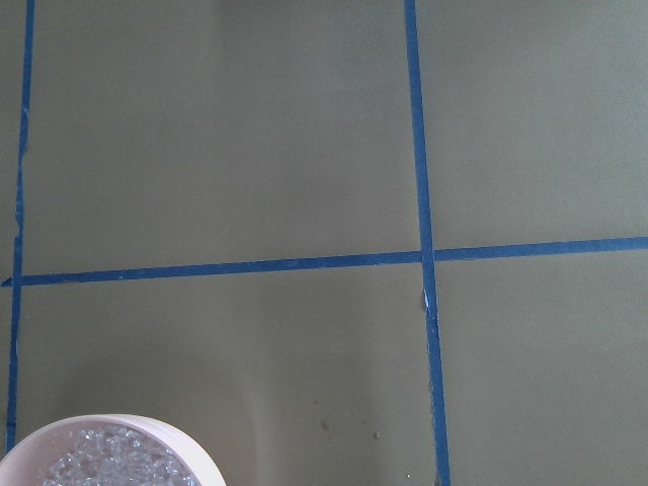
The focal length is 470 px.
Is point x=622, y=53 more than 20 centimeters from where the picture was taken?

Yes.

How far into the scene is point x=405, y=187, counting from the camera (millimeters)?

421 millimeters.

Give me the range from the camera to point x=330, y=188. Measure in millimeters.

432 millimeters.

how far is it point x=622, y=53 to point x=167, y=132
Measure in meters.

0.423 meters.

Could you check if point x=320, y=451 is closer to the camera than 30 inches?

Yes.

